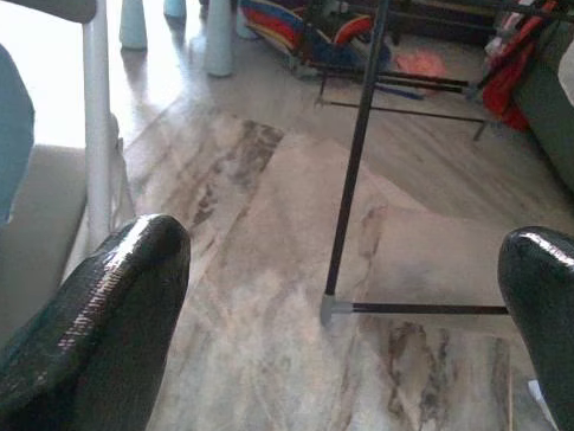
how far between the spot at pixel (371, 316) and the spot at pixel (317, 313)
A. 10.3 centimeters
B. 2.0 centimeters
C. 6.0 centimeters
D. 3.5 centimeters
A.
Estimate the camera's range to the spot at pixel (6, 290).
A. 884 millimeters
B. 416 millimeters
B.
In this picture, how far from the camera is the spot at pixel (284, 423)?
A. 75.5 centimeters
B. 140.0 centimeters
A.
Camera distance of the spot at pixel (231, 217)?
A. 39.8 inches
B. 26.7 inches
A.
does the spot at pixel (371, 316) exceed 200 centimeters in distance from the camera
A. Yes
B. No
B.
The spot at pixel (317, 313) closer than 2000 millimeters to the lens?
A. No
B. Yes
B.
